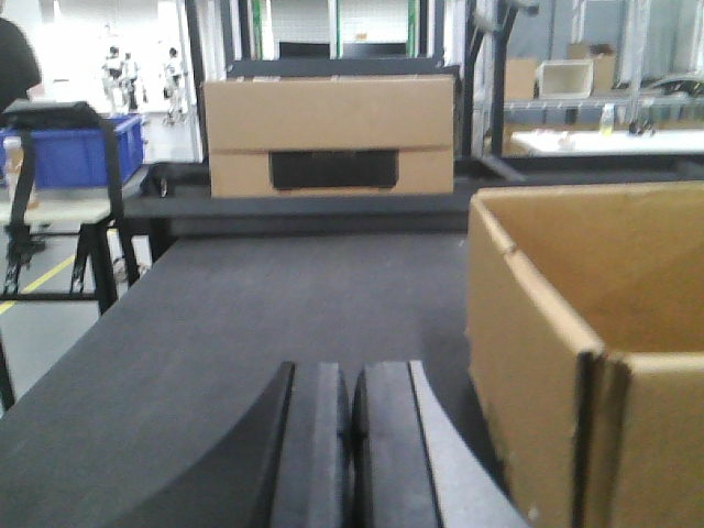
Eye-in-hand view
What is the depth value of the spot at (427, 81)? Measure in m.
1.017 metres

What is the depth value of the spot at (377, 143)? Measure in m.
1.051 metres

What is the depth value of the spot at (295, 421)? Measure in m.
0.085 metres

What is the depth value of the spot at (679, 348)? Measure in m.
0.559 metres

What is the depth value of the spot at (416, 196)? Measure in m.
1.065 metres

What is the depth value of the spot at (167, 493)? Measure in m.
0.070 metres

